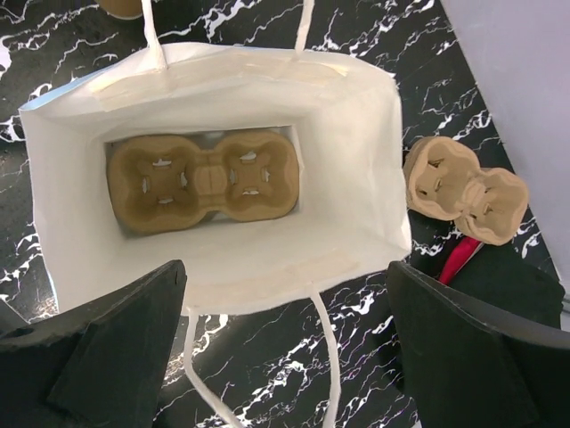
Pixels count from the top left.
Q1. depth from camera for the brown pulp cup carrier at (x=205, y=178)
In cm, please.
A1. ~40.0 cm

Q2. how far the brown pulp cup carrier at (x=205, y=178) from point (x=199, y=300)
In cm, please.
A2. ~21.9 cm

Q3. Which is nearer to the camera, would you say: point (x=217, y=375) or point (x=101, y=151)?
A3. point (x=101, y=151)

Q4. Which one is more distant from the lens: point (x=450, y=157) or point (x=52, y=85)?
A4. point (x=450, y=157)

